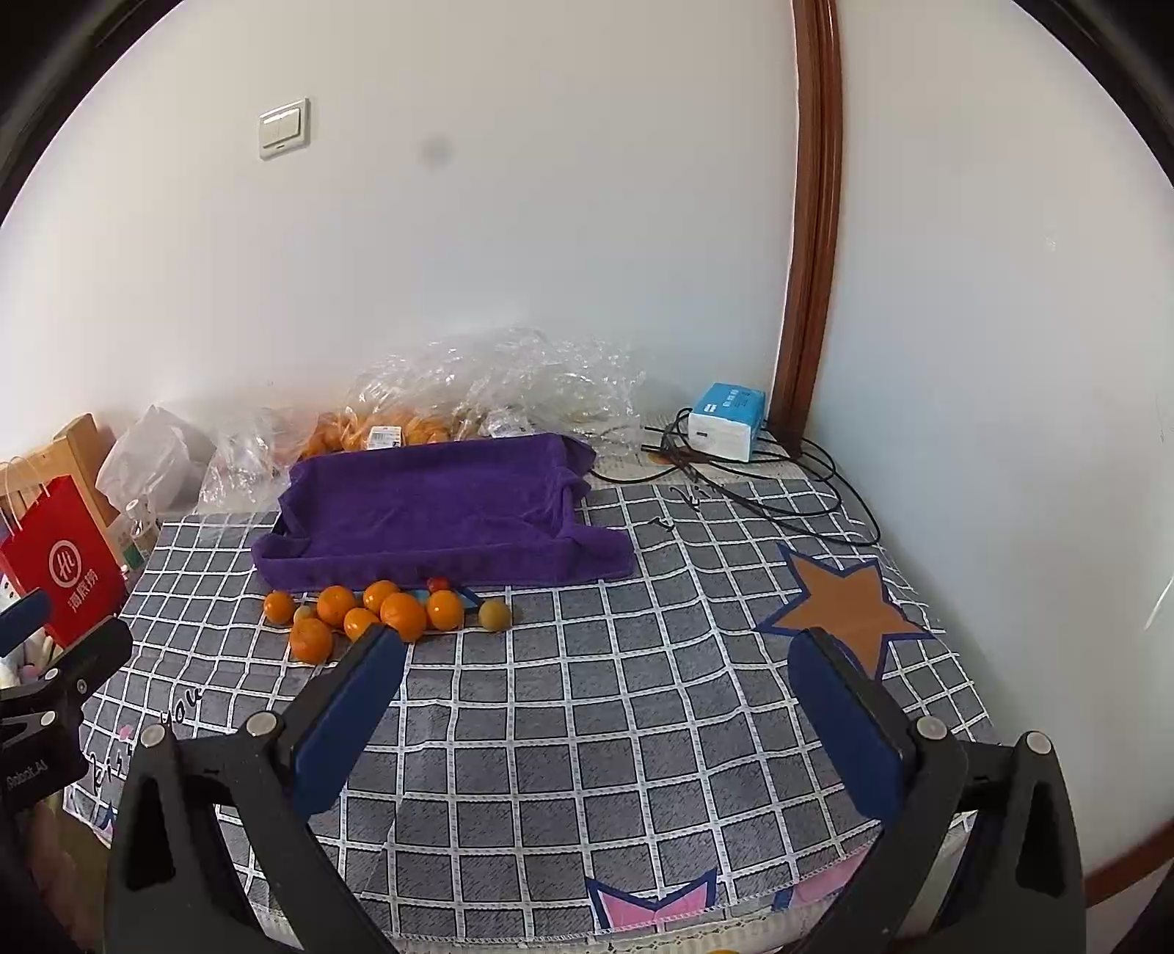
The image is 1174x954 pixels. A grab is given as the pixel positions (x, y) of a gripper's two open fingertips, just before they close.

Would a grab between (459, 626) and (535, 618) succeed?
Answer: No

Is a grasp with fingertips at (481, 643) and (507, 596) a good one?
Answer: Yes

